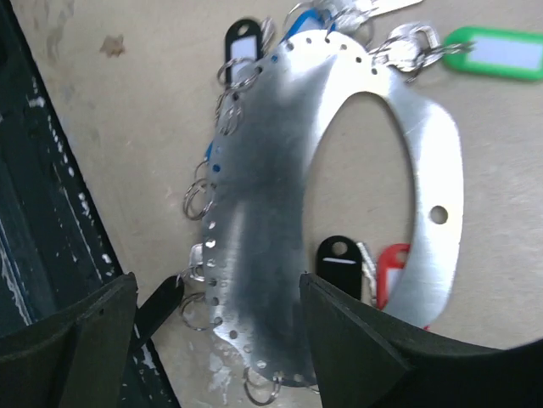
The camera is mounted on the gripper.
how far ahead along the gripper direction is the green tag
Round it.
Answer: roughly 8 cm
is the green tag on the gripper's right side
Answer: yes
